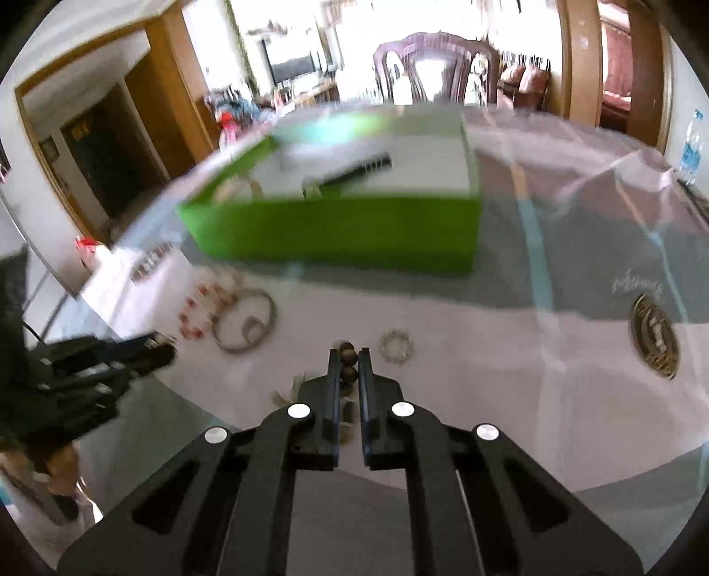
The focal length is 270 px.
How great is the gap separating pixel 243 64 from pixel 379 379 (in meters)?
4.29

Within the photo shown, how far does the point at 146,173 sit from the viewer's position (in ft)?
10.38

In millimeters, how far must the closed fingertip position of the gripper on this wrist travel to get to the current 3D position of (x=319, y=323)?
76

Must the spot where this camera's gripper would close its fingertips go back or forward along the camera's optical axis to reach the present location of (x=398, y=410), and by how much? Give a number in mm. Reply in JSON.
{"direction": "back", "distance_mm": 54}

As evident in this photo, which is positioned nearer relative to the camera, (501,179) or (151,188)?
(501,179)

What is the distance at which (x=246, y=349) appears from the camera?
19.6 cm

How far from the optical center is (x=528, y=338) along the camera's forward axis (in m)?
0.15

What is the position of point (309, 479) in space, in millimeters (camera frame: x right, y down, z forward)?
(-24, 110, 128)

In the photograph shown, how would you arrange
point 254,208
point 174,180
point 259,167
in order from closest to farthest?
point 254,208 < point 259,167 < point 174,180

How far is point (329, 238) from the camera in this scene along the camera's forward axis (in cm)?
20.7

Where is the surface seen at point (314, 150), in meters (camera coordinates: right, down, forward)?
(-0.052, -0.197, 0.355)

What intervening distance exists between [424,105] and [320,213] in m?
0.58

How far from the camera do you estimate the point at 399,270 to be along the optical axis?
0.22m

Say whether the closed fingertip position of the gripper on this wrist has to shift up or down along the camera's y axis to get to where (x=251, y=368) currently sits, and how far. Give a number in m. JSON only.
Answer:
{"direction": "down", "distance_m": 0.022}

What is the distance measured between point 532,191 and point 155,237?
0.56m

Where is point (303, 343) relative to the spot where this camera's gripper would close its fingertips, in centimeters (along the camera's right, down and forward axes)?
(-3.5, 0.3, 6.2)

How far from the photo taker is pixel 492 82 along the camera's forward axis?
626 mm

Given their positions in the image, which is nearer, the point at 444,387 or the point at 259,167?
the point at 444,387

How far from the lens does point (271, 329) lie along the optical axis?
205mm

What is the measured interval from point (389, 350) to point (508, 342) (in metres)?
0.08

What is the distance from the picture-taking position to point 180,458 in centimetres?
5.1

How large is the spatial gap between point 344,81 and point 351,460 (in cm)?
517.1

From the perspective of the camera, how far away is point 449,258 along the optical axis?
0.619 ft

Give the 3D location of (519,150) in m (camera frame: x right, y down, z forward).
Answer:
(0.264, -0.214, 0.328)

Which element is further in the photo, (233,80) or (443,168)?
(233,80)

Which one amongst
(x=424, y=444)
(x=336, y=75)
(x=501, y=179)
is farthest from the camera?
(x=336, y=75)

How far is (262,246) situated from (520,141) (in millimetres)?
443
